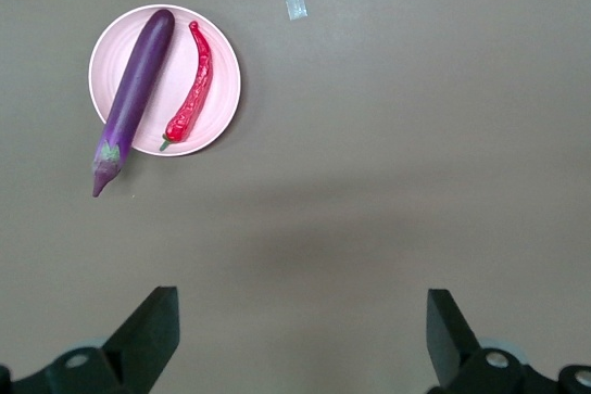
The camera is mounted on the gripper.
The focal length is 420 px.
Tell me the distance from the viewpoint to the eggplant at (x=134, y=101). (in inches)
I'd estimate 20.7 in.
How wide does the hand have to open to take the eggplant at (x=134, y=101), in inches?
1.4 in
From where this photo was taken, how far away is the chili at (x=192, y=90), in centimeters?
Around 55.9 cm.
